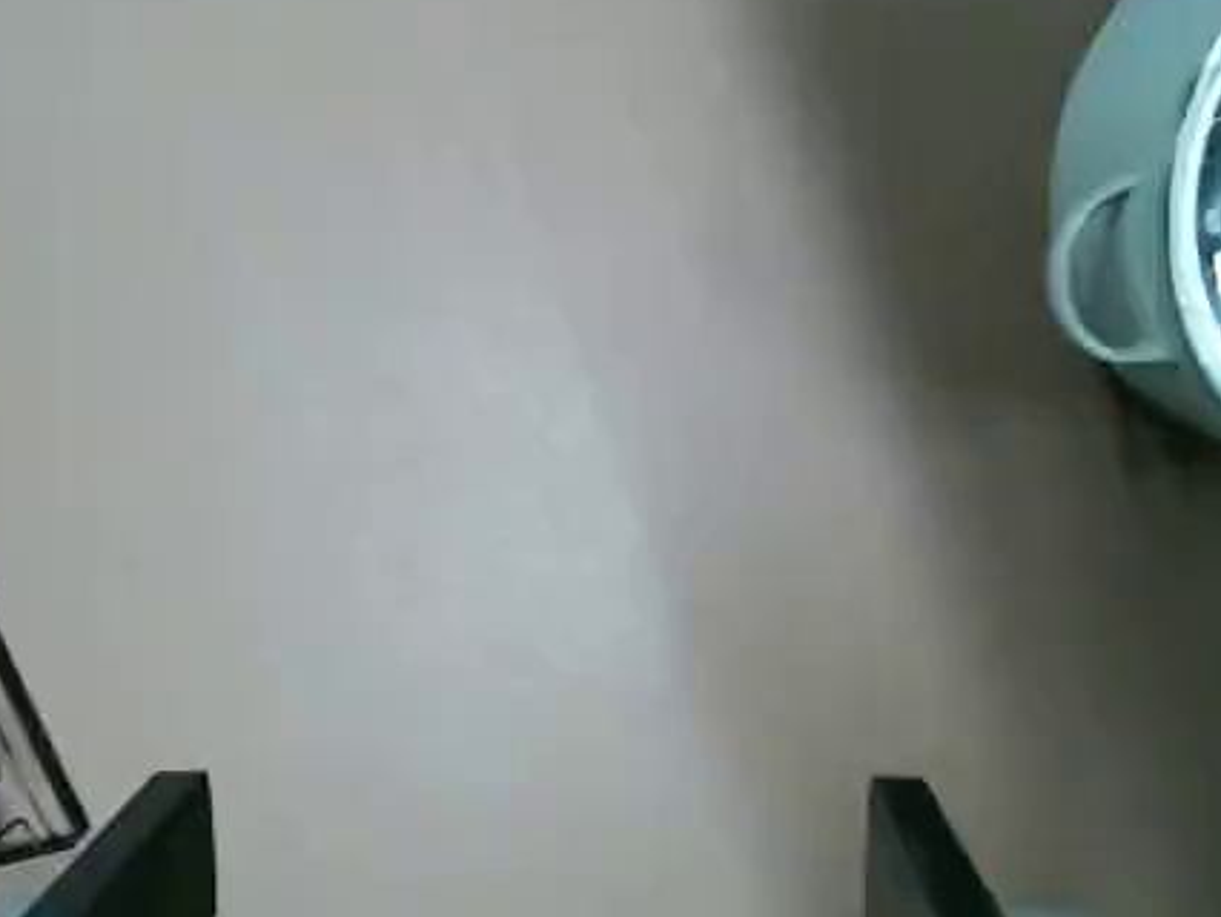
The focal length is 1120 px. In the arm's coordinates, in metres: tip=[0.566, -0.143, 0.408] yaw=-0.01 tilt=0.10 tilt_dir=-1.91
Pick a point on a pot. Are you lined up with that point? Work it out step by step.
Pot: at (1119, 184)
Going straight down, the gripper lands at: (629, 353)
Error right in the picture ≈ 0.186 m
Error up in the picture ≈ 0.082 m
Picture right, in the arm's axes = (cos(yaw), sin(yaw)) = (cos(-0.01), sin(-0.01)) = (1.000, -0.010)
Picture up, in the arm's axes = (-sin(yaw), cos(yaw)) = (0.010, 1.000)
Move = error right * picture right + error up * picture up = 0.186 * (1.000, -0.010) + 0.082 * (0.010, 1.000) = (0.187, 0.080) m
Goal = tip + move = (0.566, -0.143) + (0.187, 0.080) = (0.753, -0.063) m
Distance to move = sqrt(0.187^2 + 0.080^2) = 0.203 m
Lined up (within 0.02 m)? 0.203 >= 0.02, so no
